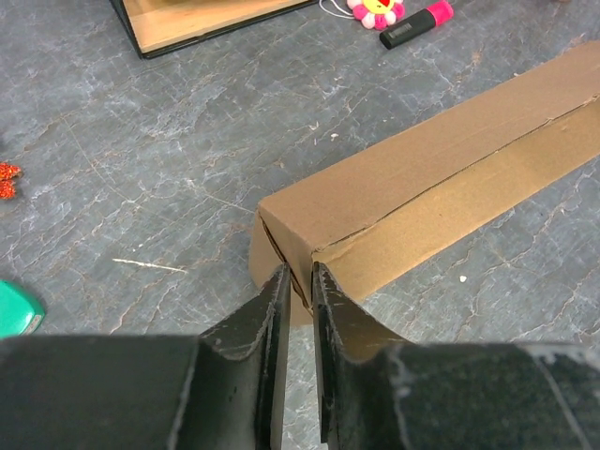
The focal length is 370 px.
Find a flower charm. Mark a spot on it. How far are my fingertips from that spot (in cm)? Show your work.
Where the fingertips would meet: at (301, 272), depth ≈ 14.9 cm
Flower charm: at (378, 14), depth ≈ 44.7 cm
Ahead = object depth - fingertip depth = 44.7 - 14.9 = 29.8 cm
Right of the fingertips ≈ 9.1 cm
Down from the fingertips ≈ -27.8 cm
Total distance = sqrt(ahead^2 + right^2 + down^2) = sqrt(29.8^2 + 9.1^2 + (-27.8)^2) = 41.8 cm
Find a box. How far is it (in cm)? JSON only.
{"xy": [380, 211], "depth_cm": 17.3}
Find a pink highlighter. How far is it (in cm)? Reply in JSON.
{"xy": [436, 14], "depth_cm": 45.6}
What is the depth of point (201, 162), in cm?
37.2
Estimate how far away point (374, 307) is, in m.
0.355
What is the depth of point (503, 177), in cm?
20.7
